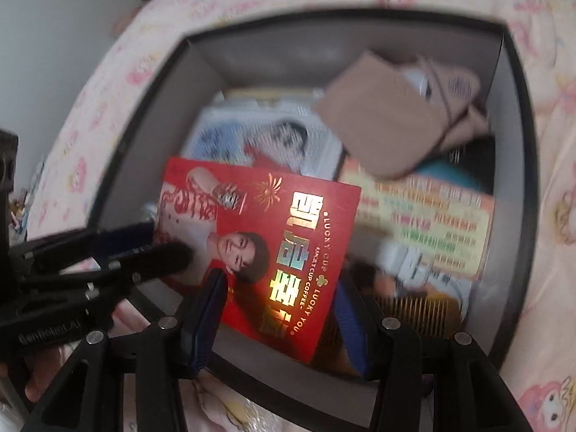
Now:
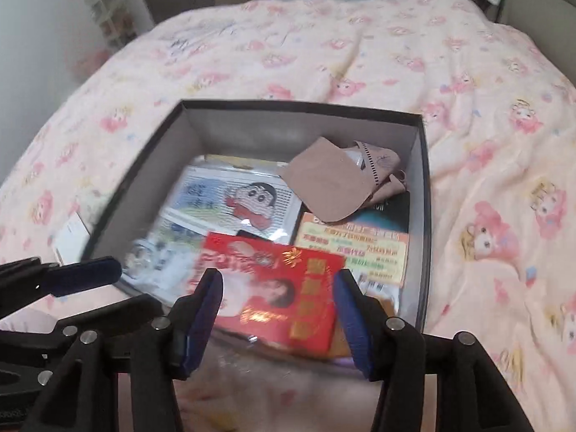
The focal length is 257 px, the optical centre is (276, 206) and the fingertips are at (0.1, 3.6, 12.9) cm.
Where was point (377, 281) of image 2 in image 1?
[444, 269]
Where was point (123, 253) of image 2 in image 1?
[136, 218]
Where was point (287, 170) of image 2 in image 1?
[322, 102]
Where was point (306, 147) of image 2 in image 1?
[347, 68]
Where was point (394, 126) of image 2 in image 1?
[469, 39]
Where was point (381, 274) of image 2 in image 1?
[450, 258]
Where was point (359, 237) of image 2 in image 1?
[424, 199]
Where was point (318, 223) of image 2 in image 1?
[365, 175]
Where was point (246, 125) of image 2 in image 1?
[269, 50]
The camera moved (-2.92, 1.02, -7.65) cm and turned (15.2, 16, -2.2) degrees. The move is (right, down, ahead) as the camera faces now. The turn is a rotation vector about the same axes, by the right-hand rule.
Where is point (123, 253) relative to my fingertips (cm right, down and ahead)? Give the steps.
Same point in image 1: (136, 218)
Lens distortion: large, but it has little effect on this depth
Without the rotation = (136, 218) rotated by (-15.2, -16, 2.2) degrees = (8, 292)
Disparity in x = 8 − 123 = -115 px
Pixels from centre = 8 − 276 = -268 px
Depth = (focal length × move right − pixels from centre × move ahead) / disparity = (257 × (-2.92) − (-268) × (-7.65)) / (-115) = (-750.44 − 2050.2) / (-115) = -2800.64 / (-115) = 24.4 cm
Right of the camera ≈ -16.9 cm
Down from the camera ≈ 5.1 cm
From the fingertips = (right, down, depth) − fingertips = (-16.9, 5.1, 24.4) − (0.1, 3.6, 12.9) = (-17.0, 1.5, 11.5) cm
Between the fingers? no
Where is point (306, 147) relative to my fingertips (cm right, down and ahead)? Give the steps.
Same point in image 1: (347, 68)
Lens distortion: too large to triangulate
Depth by eye ≈ 30.7 cm
Right of the camera ≈ 3.7 cm
Down from the camera ≈ -7.2 cm
From the fingertips = (right, down, depth) − fingertips = (3.7, -7.2, 30.7) − (0.1, 3.6, 12.9) = (3.6, -10.8, 17.8) cm
Between the fingers? no
